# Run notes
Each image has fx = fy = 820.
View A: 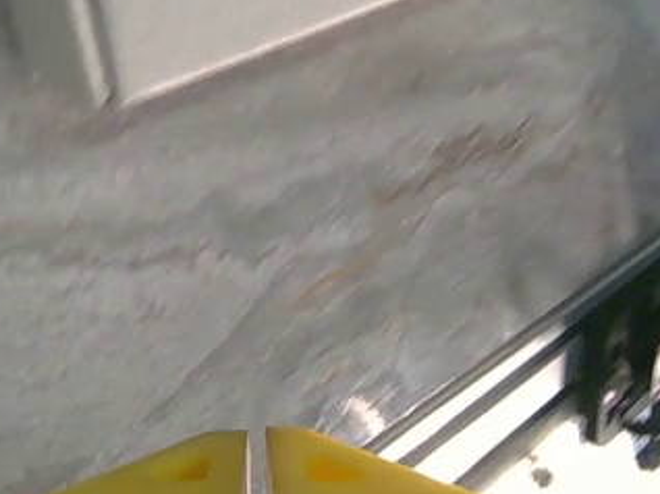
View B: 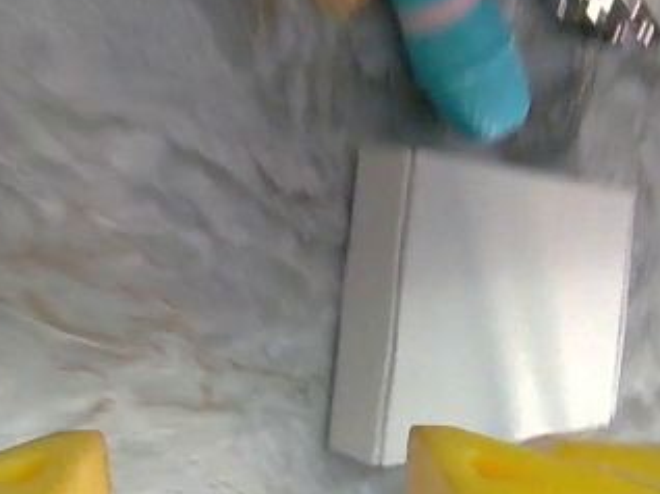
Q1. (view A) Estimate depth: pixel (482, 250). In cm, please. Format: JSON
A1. {"estimate_cm": 27.9}

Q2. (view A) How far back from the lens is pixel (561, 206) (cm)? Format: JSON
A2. {"estimate_cm": 30.9}

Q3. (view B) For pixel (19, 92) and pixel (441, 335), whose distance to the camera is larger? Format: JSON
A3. {"estimate": "pixel (441, 335)"}

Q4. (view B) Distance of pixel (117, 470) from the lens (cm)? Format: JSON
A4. {"estimate_cm": 28.8}

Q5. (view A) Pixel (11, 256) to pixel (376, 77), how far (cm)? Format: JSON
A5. {"estimate_cm": 10.6}

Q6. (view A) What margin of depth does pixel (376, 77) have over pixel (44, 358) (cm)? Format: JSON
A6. {"estimate_cm": 4.5}

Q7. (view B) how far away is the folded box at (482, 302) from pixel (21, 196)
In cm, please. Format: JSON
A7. {"estimate_cm": 21.3}

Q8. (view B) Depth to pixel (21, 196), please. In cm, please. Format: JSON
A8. {"estimate_cm": 25.0}

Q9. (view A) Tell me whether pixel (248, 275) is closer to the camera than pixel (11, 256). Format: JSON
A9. {"estimate": false}

